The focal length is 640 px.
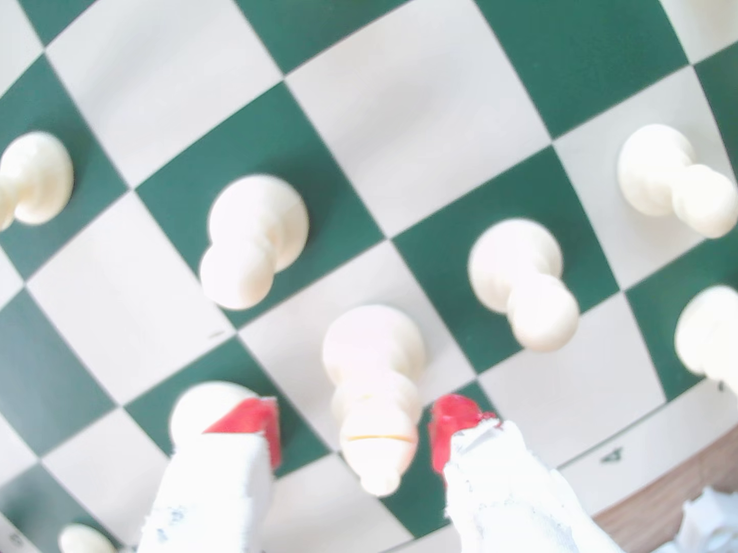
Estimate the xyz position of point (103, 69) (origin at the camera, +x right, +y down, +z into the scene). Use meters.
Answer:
(-0.051, -0.041, 0.106)

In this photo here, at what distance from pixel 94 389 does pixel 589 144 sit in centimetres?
12.0

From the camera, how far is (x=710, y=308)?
0.405 ft

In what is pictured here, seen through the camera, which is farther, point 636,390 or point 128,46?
point 636,390

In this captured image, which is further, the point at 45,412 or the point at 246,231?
the point at 45,412

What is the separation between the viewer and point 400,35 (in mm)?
107

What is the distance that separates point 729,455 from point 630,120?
105mm

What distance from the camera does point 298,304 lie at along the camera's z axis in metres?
0.126

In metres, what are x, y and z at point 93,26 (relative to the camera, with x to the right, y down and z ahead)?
(-0.054, -0.049, 0.103)

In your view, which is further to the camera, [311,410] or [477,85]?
[311,410]

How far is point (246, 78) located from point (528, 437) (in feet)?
0.328

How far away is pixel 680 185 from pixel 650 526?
11.4 centimetres

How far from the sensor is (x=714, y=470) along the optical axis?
0.495ft

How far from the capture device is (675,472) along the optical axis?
150mm

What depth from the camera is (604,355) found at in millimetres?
133

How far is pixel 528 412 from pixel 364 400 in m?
0.050

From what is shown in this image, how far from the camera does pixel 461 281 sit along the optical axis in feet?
0.411

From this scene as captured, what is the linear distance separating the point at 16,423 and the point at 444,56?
13.5 cm

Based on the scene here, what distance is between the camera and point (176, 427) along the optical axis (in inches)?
5.15

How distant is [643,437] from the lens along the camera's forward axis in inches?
5.61

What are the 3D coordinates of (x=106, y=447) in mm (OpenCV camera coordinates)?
(-65, 42, 139)
